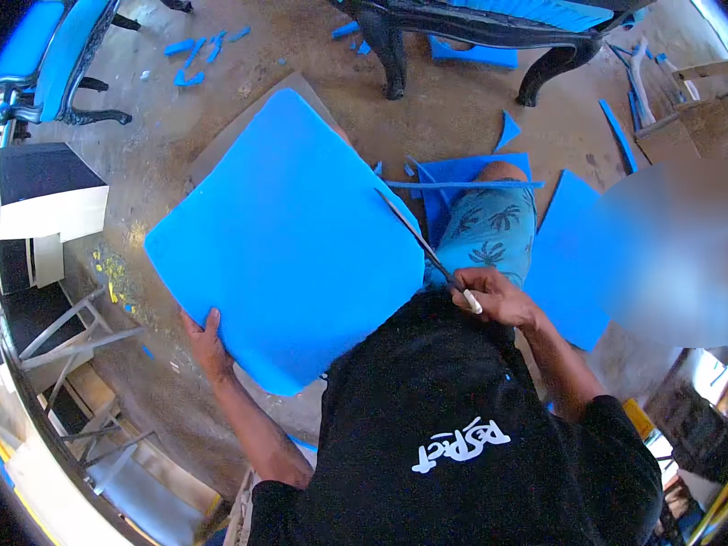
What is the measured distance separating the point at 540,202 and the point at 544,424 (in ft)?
1.768

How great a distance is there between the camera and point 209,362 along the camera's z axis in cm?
40.1

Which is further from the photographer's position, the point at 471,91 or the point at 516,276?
the point at 471,91

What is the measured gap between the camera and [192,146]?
685 mm

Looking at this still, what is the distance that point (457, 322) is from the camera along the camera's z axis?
37.4 centimetres

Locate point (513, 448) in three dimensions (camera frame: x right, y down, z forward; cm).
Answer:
(22.6, 27.3, 32.2)

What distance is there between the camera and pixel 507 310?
316 millimetres

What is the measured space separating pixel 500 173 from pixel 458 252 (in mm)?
271

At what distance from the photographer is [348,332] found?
0.395m

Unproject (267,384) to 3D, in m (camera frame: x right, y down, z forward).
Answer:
(-0.170, 0.195, 0.441)

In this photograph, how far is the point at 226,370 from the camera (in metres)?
0.407

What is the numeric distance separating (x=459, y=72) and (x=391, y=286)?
23.78 inches

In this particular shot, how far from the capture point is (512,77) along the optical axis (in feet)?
1.725

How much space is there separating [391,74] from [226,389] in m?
0.783

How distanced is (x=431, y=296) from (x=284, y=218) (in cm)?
24.2

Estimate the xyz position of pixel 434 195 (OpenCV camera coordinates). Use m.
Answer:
(0.165, -0.182, 0.626)

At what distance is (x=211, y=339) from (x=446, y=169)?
607 mm

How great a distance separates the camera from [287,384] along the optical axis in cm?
43.1

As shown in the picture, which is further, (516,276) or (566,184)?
(566,184)

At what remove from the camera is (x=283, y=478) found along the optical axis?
0.334 m
